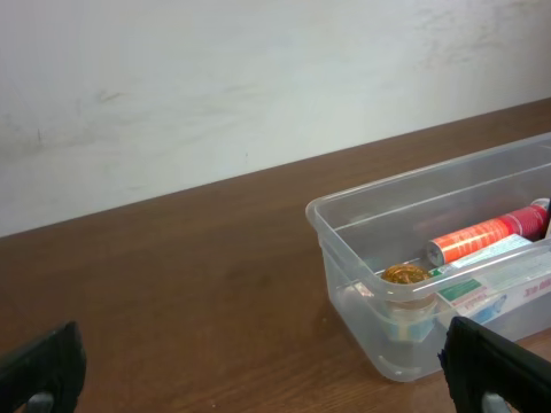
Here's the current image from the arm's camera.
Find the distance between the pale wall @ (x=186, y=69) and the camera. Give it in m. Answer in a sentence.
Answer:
The pale wall @ (x=186, y=69) lies at roughly 0.554 metres from the camera.
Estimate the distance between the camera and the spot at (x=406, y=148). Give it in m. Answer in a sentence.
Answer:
From the look of it, the spot at (x=406, y=148) is 0.646 metres from the camera.
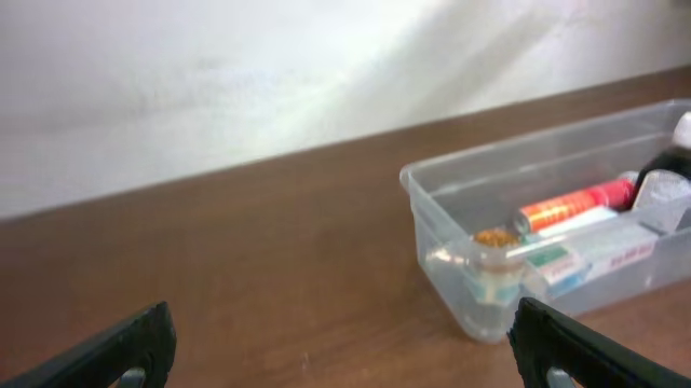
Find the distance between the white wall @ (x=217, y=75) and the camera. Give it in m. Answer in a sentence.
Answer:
The white wall @ (x=217, y=75) lies at roughly 0.541 metres from the camera.
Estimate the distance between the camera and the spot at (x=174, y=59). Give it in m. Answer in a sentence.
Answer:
From the look of it, the spot at (x=174, y=59) is 0.516 metres from the camera.
